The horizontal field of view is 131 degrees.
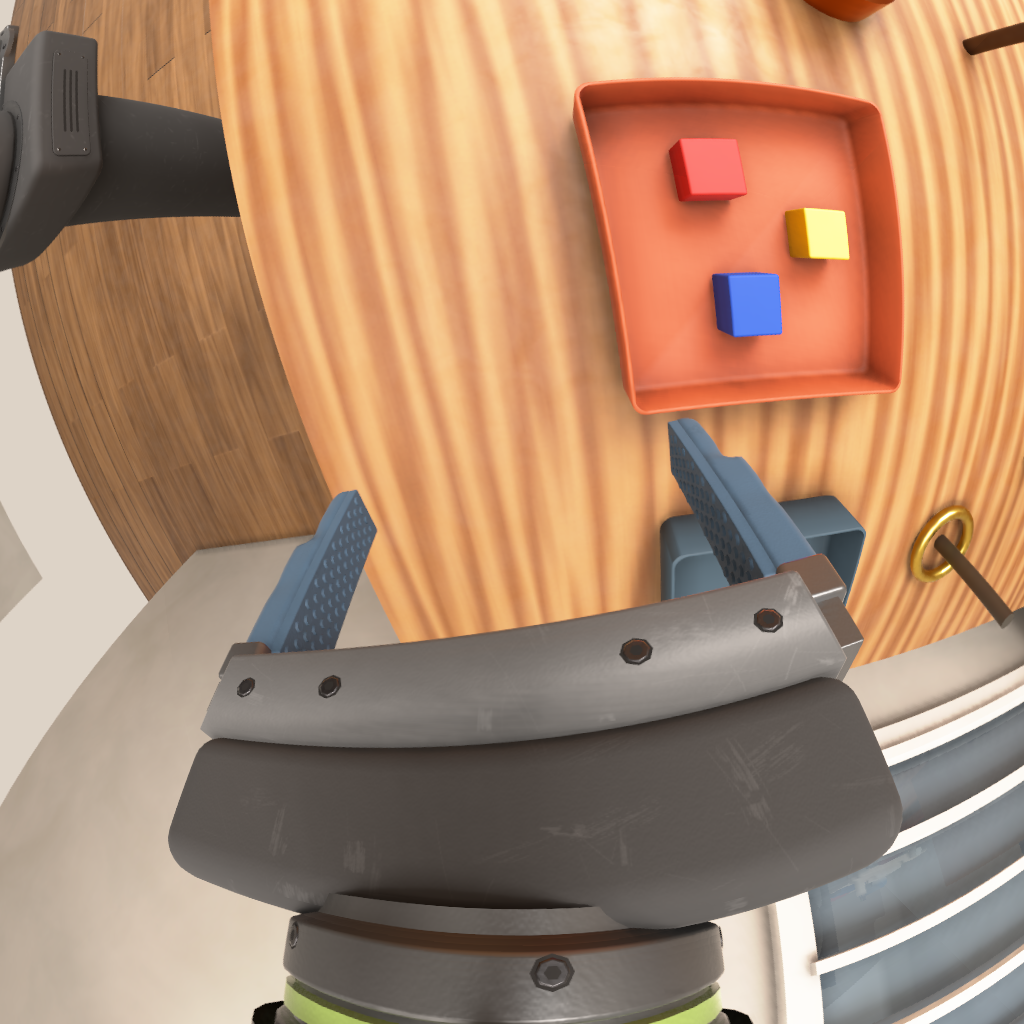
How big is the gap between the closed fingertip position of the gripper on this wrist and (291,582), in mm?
80

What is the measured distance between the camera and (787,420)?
0.314m

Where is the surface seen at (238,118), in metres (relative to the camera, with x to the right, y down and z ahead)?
(-0.226, -0.326, 0.216)

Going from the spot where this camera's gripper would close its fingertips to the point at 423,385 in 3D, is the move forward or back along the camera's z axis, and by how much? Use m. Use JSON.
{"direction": "forward", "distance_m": 0.180}

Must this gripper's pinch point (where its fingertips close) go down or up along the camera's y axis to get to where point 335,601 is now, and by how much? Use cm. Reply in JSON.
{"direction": "down", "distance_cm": 3.9}

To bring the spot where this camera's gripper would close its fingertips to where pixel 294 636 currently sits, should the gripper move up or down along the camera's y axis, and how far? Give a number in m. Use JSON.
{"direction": "down", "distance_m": 0.044}

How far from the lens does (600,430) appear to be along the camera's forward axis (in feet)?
1.114

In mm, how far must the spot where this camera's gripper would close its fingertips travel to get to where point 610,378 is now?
199

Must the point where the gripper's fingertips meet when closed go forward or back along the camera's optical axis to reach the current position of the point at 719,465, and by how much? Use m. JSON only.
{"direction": "back", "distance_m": 0.043}

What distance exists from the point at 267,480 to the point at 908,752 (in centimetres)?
165.3

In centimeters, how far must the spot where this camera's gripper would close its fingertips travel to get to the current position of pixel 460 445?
21.3

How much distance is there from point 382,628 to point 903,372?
96.7 cm

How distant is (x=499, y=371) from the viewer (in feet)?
1.061

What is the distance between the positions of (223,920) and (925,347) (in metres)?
1.096

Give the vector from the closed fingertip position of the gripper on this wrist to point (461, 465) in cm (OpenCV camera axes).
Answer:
(-4.2, -2.7, 21.3)

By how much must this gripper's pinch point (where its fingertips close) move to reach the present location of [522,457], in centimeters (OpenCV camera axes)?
(0.9, -3.2, 20.4)

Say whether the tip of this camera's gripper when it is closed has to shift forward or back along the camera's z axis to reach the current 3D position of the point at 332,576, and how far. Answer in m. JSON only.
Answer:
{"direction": "back", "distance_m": 0.026}

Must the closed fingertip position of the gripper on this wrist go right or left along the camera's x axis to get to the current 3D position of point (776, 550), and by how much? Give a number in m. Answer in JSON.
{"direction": "right", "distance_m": 0.056}

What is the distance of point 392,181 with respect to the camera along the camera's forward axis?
25.3 centimetres

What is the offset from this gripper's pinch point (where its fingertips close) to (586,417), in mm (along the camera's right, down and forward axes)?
(57, -61, 181)
